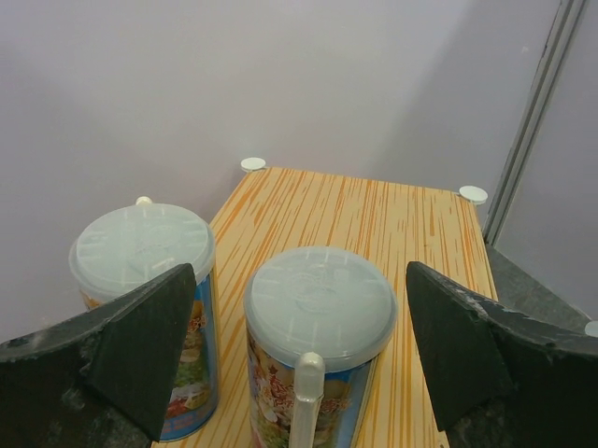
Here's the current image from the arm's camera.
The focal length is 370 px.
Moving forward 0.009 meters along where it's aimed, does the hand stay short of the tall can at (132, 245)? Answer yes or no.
Yes.
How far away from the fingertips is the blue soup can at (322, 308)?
About 0.018 meters.
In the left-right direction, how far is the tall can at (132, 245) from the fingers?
Left 0.079 meters.
